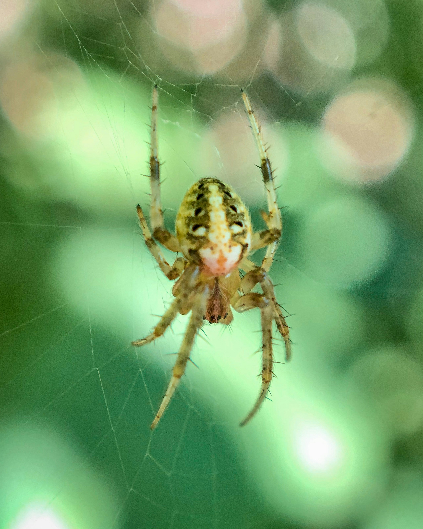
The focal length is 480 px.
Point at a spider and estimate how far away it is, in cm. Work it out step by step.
Pixel: (214, 259)
Opposite edges: (156, 84), (240, 423)
Size in the image = √((240 − 156)² + (423 − 84)²) = 349 px
Real size ≈ 2.3 cm
Depth = focal length × real size / size in the image = 480 × 2.3 / 349 = 3.2 cm
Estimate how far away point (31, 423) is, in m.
0.04
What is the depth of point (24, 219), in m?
0.04
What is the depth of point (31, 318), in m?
0.04
